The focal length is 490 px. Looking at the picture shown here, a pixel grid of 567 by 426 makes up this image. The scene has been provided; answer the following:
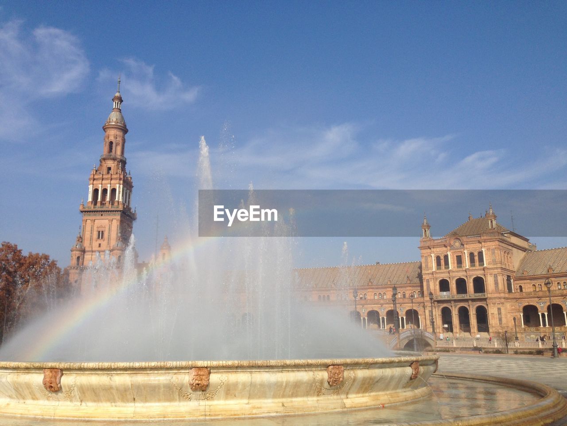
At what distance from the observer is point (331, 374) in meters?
8.01

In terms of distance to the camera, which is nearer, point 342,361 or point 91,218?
point 342,361

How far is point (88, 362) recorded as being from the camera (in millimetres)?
7398

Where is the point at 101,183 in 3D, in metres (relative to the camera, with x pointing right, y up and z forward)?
(-28.33, 4.66, 76.00)

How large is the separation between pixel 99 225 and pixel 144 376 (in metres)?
71.5

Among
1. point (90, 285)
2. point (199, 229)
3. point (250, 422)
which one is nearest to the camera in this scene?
point (250, 422)

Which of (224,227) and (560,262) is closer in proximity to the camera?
(224,227)

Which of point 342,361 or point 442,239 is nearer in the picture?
point 342,361

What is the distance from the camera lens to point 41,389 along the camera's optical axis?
307 inches

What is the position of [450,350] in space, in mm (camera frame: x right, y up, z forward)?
(12776, -10537, 37375)

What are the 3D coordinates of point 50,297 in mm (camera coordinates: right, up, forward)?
(-22318, -8118, 46688)

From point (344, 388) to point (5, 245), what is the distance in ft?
150

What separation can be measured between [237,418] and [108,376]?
2075mm

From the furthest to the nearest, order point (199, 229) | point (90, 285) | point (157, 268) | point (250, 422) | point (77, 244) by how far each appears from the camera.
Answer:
point (77, 244) → point (90, 285) → point (157, 268) → point (199, 229) → point (250, 422)

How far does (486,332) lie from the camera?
5528cm

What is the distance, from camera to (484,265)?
188 feet

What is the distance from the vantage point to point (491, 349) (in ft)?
114

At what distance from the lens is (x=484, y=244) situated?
57.8m

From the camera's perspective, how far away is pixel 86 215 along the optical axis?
74562 mm

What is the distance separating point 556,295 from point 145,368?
5647 cm

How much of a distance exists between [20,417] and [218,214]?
13.6 m

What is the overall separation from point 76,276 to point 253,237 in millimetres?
57112

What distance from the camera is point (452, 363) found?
78.5ft
